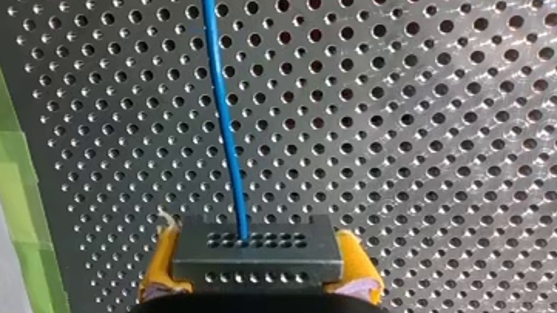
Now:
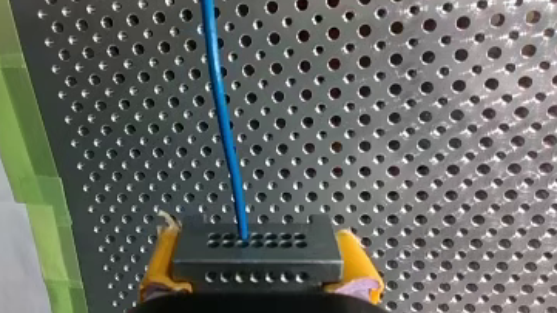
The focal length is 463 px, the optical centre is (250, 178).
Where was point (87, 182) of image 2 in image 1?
[52, 137]
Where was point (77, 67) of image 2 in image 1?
[36, 8]
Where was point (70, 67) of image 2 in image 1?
[27, 8]
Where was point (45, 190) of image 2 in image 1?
[9, 147]
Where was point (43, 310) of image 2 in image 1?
[14, 274]
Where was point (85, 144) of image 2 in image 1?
[48, 94]
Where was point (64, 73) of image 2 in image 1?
[21, 15]
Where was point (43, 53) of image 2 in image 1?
out of view
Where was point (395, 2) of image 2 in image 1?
out of view
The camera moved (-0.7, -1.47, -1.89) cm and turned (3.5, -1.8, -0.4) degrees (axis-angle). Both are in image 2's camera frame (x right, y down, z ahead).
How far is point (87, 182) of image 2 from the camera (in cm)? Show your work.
Same point in image 1: (52, 137)
Lens distortion: small
With the camera's turn undone = (52, 137) rotated by (-3.5, 1.8, 0.4) degrees = (70, 164)
Parallax in y = 164 - 182 = -18 px
Pixels from centre = 164 - 178 = -14 px
Depth = (focal length · move down - pixels from centre · move ahead) / parallax = (463 · (-1.47) - (-14) · (-1.89)) / (-18) = (-680.61 - 26.46) / (-18) = -707.07 / (-18) = 39.3 cm
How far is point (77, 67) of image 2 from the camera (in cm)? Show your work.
Same point in image 1: (36, 8)
Lens distortion: small
With the camera's turn undone = (36, 8) rotated by (-3.5, 1.8, 0.4) degrees = (59, 40)
Parallax in y = 40 - 67 = -27 px
Pixels from centre = 40 - 178 = -138 px
Depth = (focal length · move down - pixels from centre · move ahead) / parallax = (463 · (-1.47) - (-138) · (-1.89)) / (-27) = (-680.61 - 260.82) / (-27) = -941.43 / (-27) = 34.9 cm
